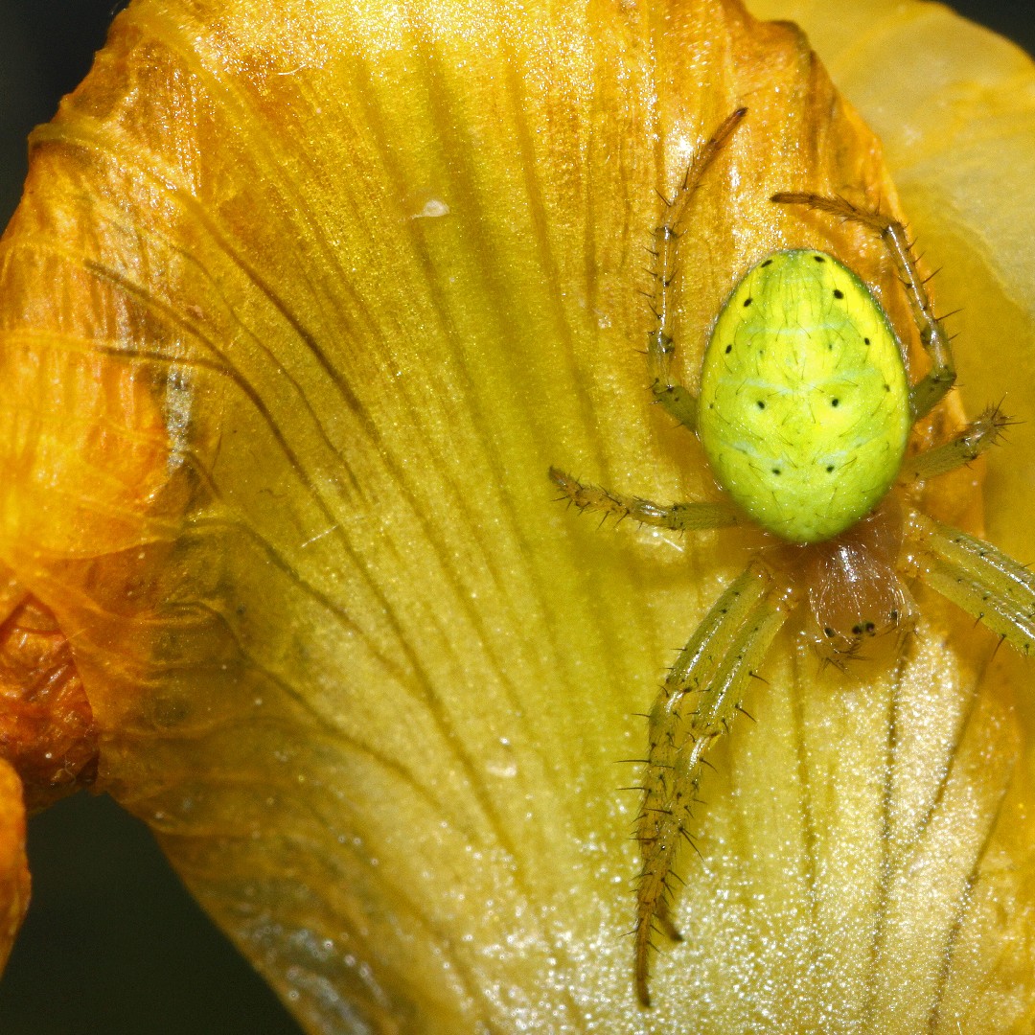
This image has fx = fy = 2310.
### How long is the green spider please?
1.5 cm

